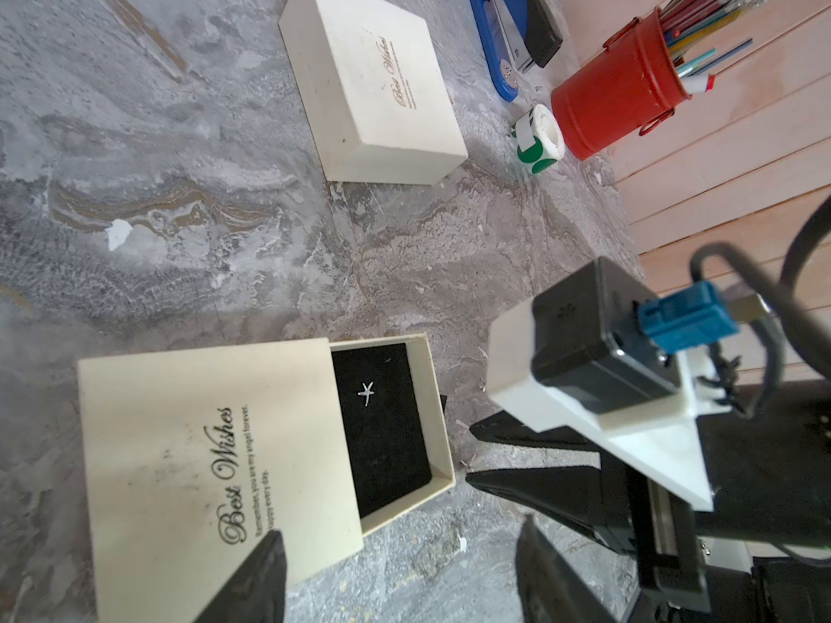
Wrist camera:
Looking at the image, is the blue stapler situated on the gripper's left or right? -> right
I'm the arm. In my wrist camera, how far is the blue stapler above or below where I'm pointing? In meters, please. -> up: 0.172 m
